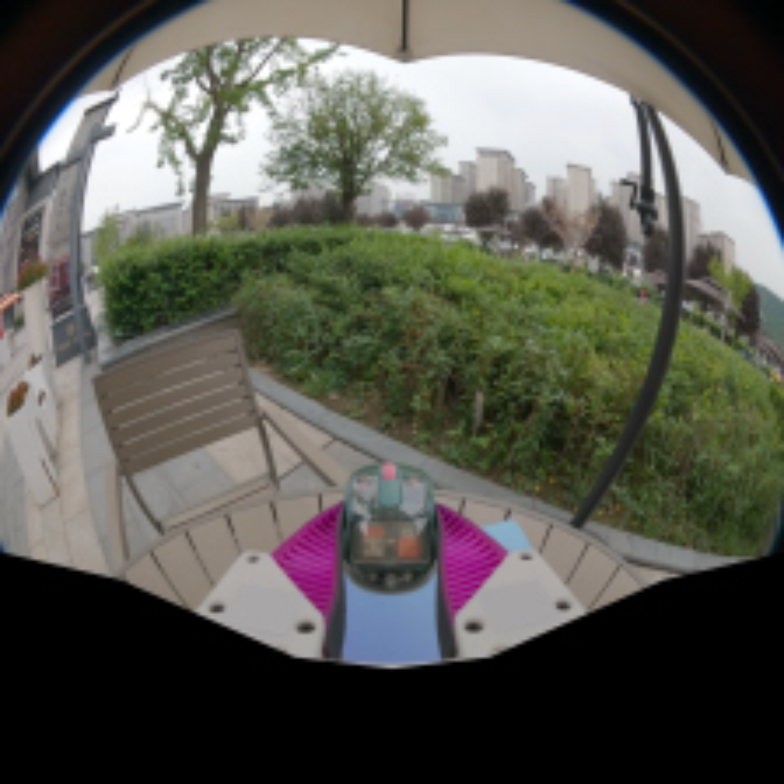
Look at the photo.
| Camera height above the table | 34.3 cm |
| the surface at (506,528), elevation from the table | 0.0 cm |
